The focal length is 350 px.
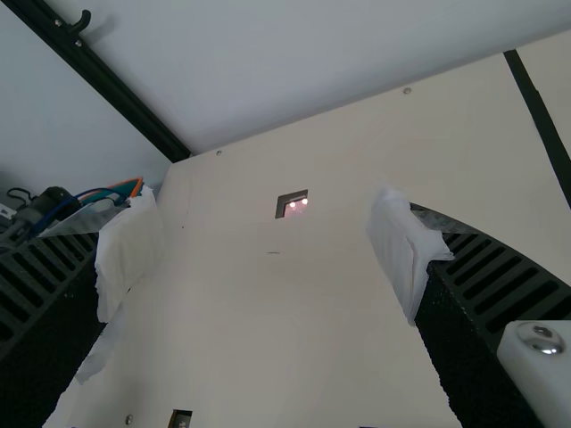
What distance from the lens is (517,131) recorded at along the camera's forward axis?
0.489m

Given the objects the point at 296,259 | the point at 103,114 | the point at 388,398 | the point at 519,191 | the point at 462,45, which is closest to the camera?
the point at 388,398

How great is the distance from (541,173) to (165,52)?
704 mm

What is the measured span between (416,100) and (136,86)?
0.613 meters

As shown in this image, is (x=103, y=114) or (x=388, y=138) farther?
(x=103, y=114)

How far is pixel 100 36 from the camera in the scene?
0.714 m

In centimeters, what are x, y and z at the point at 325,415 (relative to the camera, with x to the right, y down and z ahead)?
(4.6, 24.0, 41.3)

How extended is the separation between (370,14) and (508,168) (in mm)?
359

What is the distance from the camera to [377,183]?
0.560 meters

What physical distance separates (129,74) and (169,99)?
0.096 meters

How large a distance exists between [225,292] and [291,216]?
0.171m

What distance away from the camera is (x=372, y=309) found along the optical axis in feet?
1.491

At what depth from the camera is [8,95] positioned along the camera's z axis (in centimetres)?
84.4

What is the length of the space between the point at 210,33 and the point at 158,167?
0.446 m

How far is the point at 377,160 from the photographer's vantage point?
585 mm

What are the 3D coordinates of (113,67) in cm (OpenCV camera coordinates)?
(-38.3, -32.4, 77.0)

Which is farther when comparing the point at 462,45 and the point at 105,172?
the point at 105,172

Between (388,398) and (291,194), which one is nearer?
(388,398)

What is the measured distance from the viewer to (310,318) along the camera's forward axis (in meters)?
0.489

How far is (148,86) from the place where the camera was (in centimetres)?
79.8

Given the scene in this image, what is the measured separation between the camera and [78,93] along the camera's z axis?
32.26 inches

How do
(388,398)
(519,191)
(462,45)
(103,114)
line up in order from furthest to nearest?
(103,114), (462,45), (519,191), (388,398)

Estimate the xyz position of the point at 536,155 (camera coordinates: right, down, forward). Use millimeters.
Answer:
(331, -76, 457)
